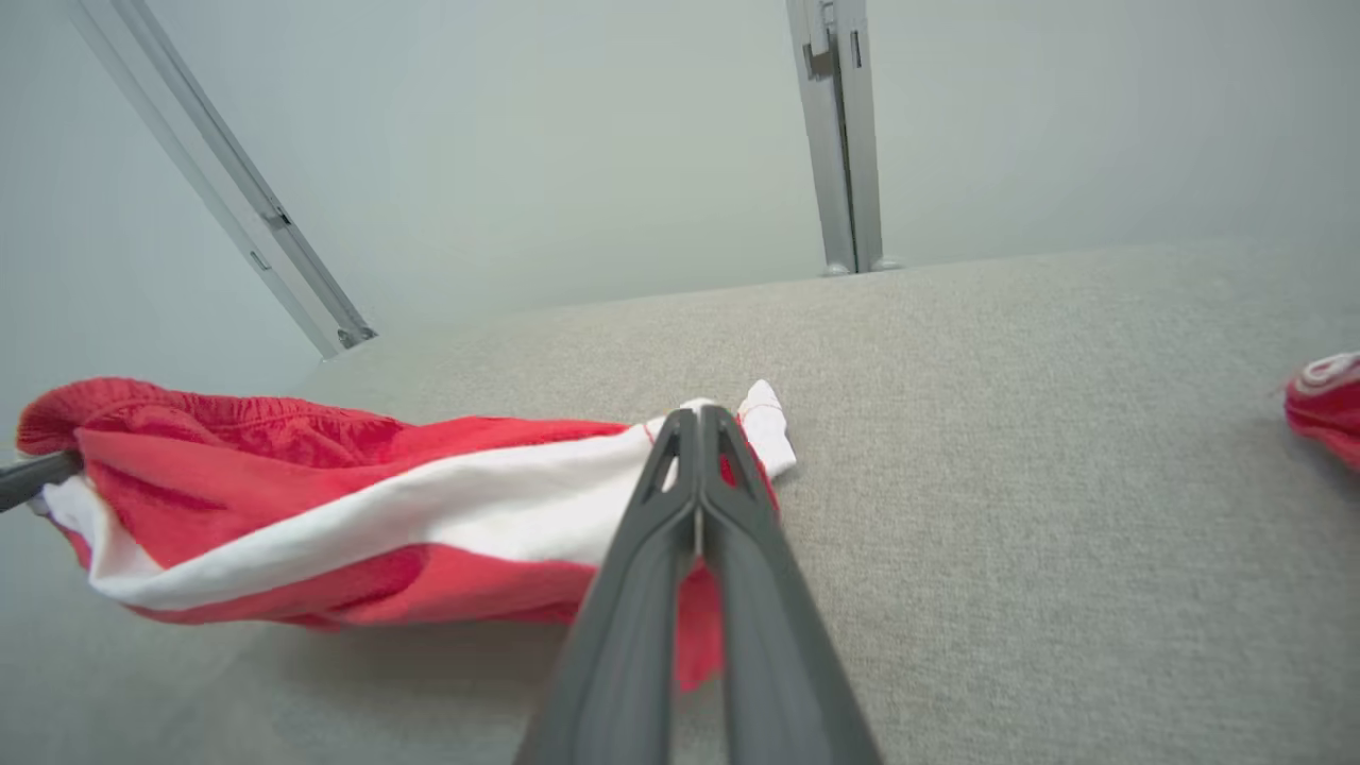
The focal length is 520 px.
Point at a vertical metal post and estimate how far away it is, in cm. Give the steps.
Location: (838, 138)
Endpoints: (808, 138), (875, 131)
Size in pixels = √((875 − 808)² + (138 − 131)²) = 67 px
Real size ≈ 7.4 cm
Depth = focal length × real size ÷ size in pixels = 520 × 7.4 ÷ 67 = 57.4 cm
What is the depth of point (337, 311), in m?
1.06
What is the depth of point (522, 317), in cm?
53.3
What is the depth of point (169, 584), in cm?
14.8
